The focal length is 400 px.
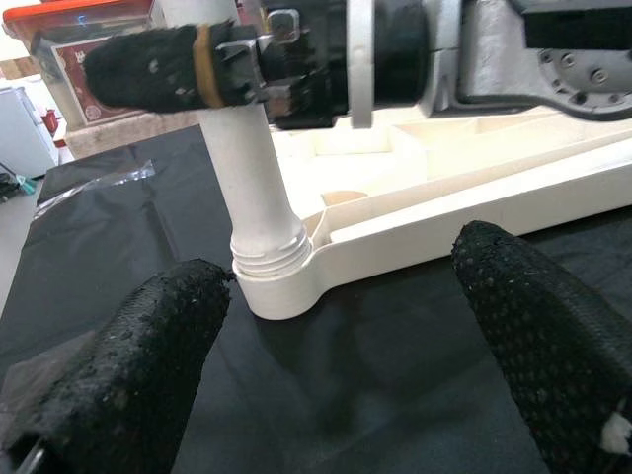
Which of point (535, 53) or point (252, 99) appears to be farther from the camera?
point (252, 99)

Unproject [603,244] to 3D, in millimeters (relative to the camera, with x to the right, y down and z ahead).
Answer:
(193, 6, 268)

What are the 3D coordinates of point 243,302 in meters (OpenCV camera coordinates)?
(-0.053, 0.049, 0.295)

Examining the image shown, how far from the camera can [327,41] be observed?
15.8cm

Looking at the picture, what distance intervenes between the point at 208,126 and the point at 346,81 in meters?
0.083

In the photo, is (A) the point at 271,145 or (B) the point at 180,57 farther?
(A) the point at 271,145

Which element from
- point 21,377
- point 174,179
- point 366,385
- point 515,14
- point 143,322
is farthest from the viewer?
point 174,179

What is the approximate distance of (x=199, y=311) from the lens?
0.275ft

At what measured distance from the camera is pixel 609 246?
0.869 feet

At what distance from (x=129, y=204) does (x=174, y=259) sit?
6.88 inches

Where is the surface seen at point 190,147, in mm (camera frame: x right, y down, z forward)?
(-204, -144, 656)

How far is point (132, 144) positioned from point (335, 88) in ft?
2.254

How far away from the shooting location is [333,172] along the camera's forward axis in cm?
43.4

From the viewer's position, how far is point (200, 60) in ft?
0.529

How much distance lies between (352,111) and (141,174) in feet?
1.588

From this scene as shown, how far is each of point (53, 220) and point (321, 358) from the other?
43.2cm

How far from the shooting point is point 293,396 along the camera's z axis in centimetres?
21.9

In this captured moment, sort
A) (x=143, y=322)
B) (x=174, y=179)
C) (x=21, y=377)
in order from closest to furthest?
(x=143, y=322) → (x=21, y=377) → (x=174, y=179)

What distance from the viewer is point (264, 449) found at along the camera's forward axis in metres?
0.197

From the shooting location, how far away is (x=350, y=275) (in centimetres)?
28.6

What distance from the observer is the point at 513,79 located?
156 millimetres

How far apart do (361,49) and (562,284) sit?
0.123 metres
